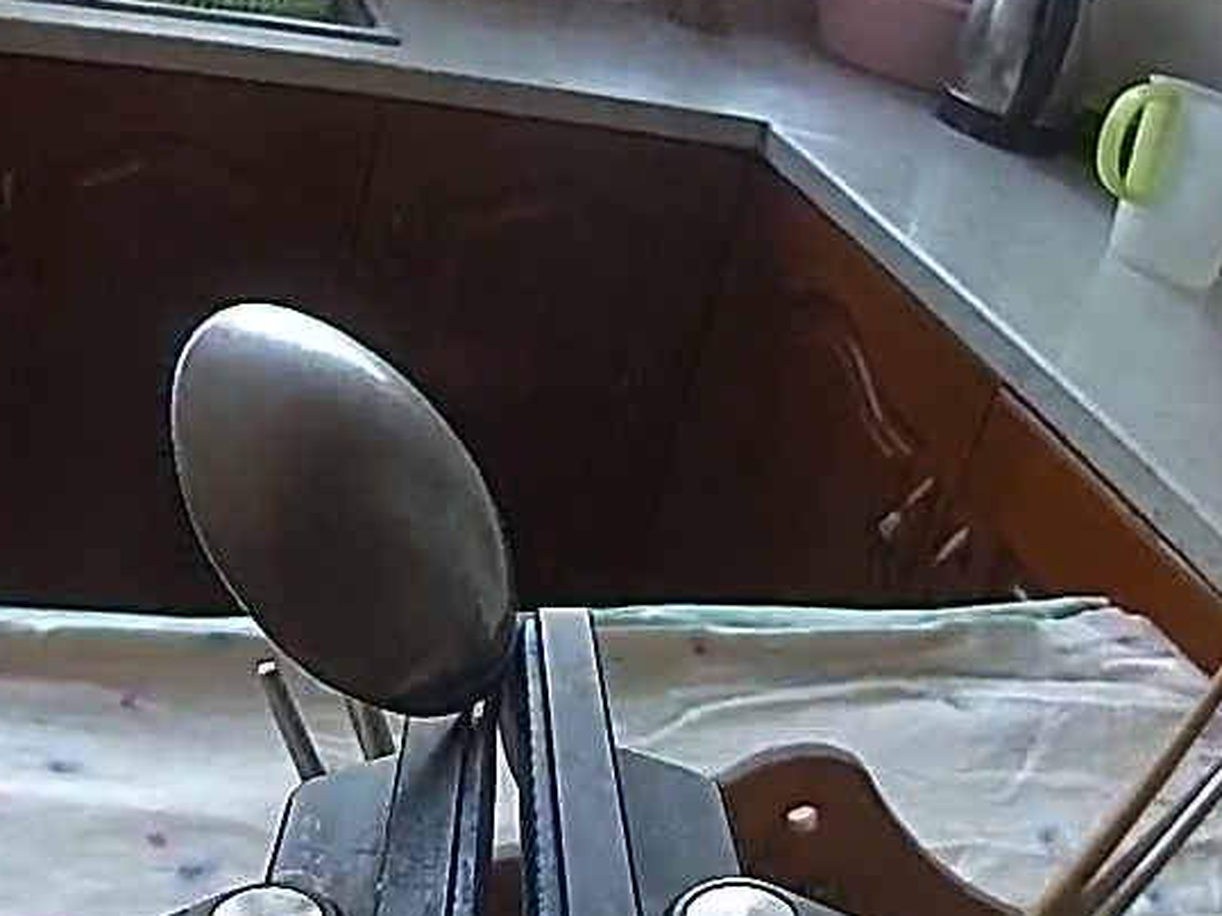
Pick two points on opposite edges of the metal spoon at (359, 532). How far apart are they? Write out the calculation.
Physical size ~ 3.6 cm
Opposite edges: (194, 334), (487, 686)
Size in pixels = sqrt((487 - 194)**2 + (686 - 334)**2) = 458 px
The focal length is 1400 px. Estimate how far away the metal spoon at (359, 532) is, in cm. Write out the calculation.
Distance from the camera = focal length * physical size / size in pixels = 1400 * 3.6 / 458 = 11.0 cm
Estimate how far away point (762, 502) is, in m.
1.23
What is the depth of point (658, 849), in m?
0.09
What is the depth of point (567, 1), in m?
1.64
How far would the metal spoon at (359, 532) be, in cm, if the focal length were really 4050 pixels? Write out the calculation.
Distance from the camera = focal length * physical size / size in pixels = 4050 * 3.6 / 458 = 31.8 cm
